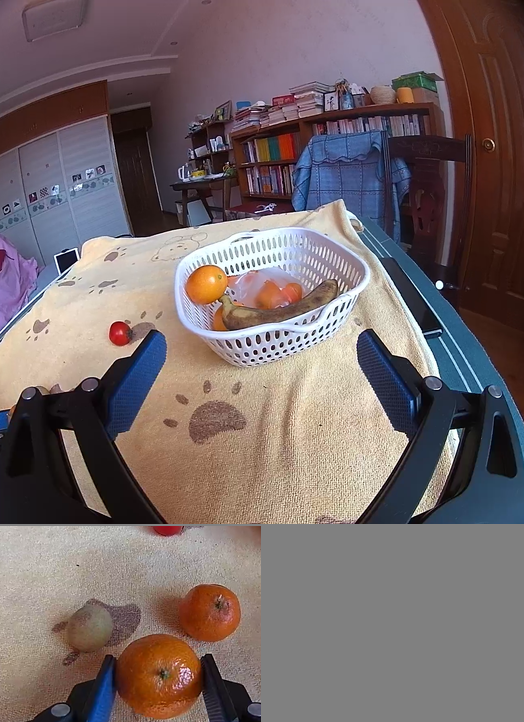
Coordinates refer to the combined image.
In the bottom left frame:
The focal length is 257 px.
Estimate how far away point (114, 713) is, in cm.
13.2
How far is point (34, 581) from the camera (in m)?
0.186
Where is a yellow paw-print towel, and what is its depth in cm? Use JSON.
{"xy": [28, 571], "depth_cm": 19.2}
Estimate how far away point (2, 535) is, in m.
0.217
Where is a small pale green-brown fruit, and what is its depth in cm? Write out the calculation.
Location: (90, 627)
Edge pixels: (74, 613), (105, 644)
Size in the image = √((105 − 74)² + (644 − 613)²) = 44 px
Physical size ≈ 2.6 cm
Depth = focal length × physical size ÷ size in the image = 257 × 2.6 ÷ 44 = 15.2 cm
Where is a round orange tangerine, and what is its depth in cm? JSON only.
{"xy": [159, 675], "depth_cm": 10.2}
